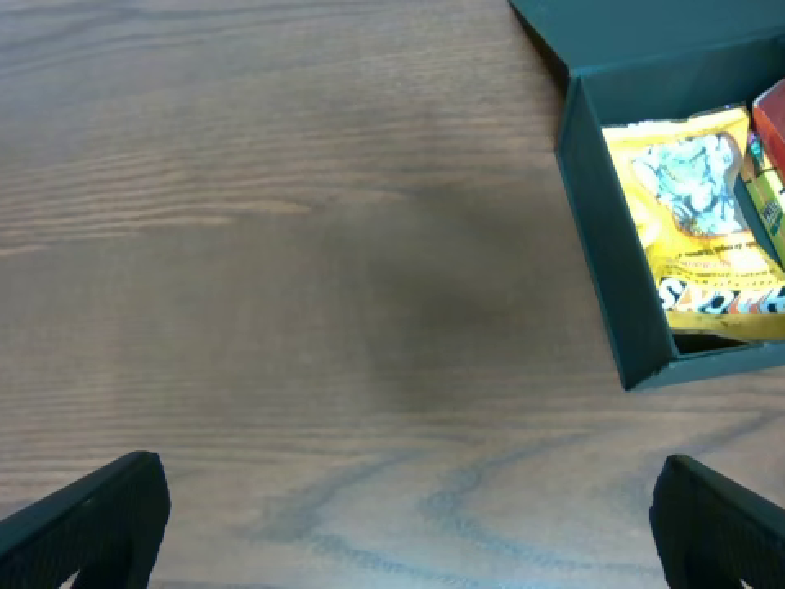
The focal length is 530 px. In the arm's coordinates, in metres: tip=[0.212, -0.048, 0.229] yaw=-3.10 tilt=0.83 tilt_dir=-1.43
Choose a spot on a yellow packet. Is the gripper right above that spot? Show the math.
Yellow packet: at (730, 296)
Where the gripper would land: (447, 496)
Gap right in the image ~ 0.167 m
Gap up in the image ~ 0.108 m
Image right, in the arm's axes = (cos(yaw), sin(yaw)) = (cos(-3.10), sin(-3.10)) = (-0.999, -0.042)
Image up, in the arm's axes = (-sin(yaw), cos(yaw)) = (0.042, -0.999)
Move = gap right * image right + gap up * image up = 0.167 * (-0.999, -0.042) + 0.108 * (0.042, -0.999) = (-0.162, -0.115) m
New position = tip + move = (0.212, -0.048) + (-0.162, -0.115) = (0.050, -0.163) m
Distance to move = sqrt((-0.162)**2 + (-0.115)**2) = 0.199 m
Lined up (within 0.02 m)? 0.199 >= 0.02, so no
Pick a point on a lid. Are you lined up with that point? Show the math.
Lid: at (599, 33)
Where the gripper would land: (447, 496)
Gap right in the image ~ 0.108 m
Gap up in the image ~ 0.284 m
Image right, in the arm's axes = (cos(yaw), sin(yaw)) = (cos(-3.10), sin(-3.10)) = (-0.999, -0.042)
Image up, in the arm's axes = (-sin(yaw), cos(yaw)) = (0.042, -0.999)
Move = gap right * image right + gap up * image up = 0.108 * (-0.999, -0.042) + 0.284 * (0.042, -0.999) = (-0.096, -0.288) m
New position = tip + move = (0.212, -0.048) + (-0.096, -0.288) = (0.116, -0.336) m
Distance to move = sqrt((-0.096)**2 + (-0.288)**2) = 0.304 m
Lined up (within 0.02 m)? 0.304 >= 0.02, so no
